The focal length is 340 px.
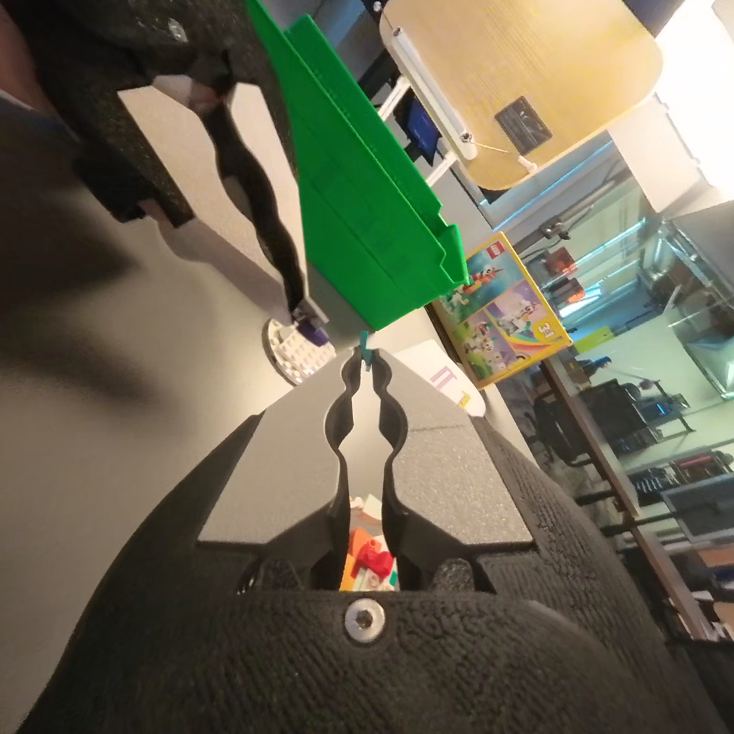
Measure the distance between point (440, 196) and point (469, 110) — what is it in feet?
12.805

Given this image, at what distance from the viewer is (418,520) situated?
0.067 metres

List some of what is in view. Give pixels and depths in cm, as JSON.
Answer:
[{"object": "plate", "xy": [300, 357], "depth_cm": 23.3}, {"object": "toy box", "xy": [500, 313], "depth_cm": 50.8}]

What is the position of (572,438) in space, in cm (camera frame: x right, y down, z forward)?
(159.0, 55.6, 263.1)

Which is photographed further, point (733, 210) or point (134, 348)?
point (733, 210)

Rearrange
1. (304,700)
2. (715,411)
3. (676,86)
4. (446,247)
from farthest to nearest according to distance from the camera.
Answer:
(715,411)
(676,86)
(446,247)
(304,700)

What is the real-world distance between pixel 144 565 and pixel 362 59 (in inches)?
116.28

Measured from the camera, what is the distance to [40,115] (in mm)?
185

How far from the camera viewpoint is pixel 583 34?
1.429 feet

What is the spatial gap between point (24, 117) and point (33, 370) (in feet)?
0.470

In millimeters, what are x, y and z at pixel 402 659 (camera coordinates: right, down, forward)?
(5, 39, 44)

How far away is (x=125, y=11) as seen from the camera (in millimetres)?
116

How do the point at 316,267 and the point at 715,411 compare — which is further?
the point at 715,411

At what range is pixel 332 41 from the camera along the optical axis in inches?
86.56

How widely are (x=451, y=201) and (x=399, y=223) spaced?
4.370m

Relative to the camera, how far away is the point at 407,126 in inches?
57.67

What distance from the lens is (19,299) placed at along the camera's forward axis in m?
0.134

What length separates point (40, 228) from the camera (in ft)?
0.505
